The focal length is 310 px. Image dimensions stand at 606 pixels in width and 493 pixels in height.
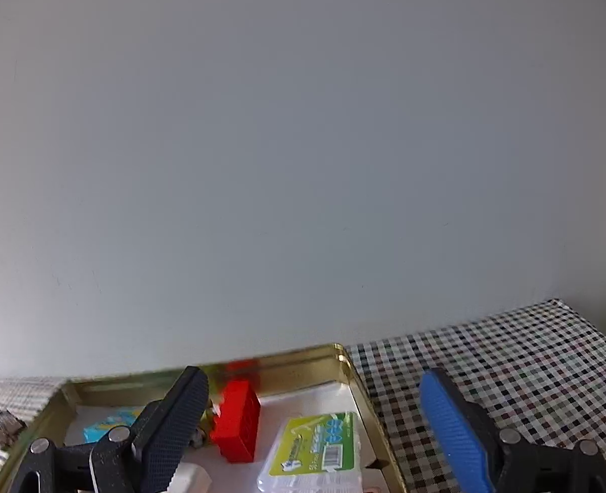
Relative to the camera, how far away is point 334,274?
0.970 ft

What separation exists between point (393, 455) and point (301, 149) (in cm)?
24.5

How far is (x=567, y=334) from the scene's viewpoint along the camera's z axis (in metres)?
0.23

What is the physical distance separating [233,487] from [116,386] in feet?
0.49

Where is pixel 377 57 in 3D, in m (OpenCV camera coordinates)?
(0.068, -0.185, 0.253)

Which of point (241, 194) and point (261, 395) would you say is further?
point (241, 194)

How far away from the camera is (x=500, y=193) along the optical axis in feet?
0.93

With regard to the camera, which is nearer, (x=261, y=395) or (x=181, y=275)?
(x=261, y=395)

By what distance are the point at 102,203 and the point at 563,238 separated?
21.71 inches

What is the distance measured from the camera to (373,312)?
306 mm

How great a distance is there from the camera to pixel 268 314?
0.30 m

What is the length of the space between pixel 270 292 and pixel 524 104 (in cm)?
36.0

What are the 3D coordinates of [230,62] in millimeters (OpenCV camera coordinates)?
(-69, -176, 250)

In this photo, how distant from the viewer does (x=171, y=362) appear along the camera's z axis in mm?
309

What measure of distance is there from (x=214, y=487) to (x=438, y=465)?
149 millimetres

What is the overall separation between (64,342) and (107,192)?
8.29 inches

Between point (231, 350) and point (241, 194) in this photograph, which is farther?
point (231, 350)

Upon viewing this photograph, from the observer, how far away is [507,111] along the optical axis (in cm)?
26.5

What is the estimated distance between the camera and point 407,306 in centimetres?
30.6

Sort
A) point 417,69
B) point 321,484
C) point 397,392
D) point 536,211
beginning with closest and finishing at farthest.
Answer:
1. point 321,484
2. point 397,392
3. point 417,69
4. point 536,211

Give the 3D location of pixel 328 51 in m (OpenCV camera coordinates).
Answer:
(0.022, -0.186, 0.251)

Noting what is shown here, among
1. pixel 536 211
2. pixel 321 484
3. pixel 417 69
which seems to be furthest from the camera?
pixel 536 211

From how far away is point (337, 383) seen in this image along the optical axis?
0.24m
